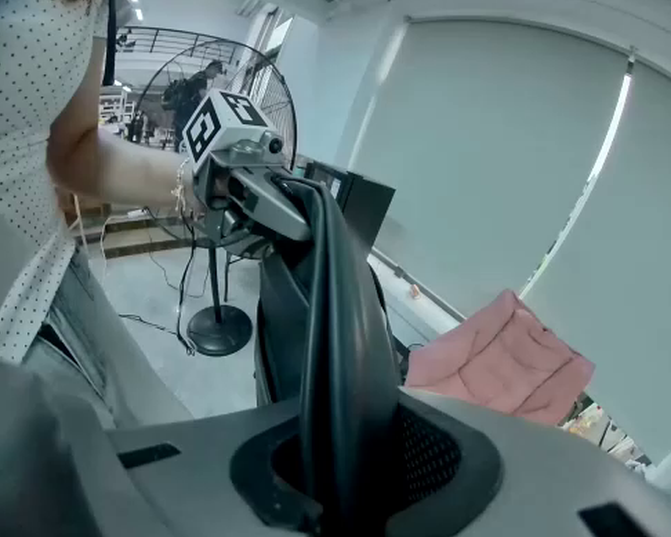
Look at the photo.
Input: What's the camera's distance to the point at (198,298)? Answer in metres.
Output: 1.418
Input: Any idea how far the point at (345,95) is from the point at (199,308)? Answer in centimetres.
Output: 203.0
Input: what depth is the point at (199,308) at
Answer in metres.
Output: 1.353
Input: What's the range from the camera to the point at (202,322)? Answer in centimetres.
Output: 121.8
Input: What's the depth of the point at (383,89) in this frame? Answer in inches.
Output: 58.7
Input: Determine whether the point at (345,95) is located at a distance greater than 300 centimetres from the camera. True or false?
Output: False.
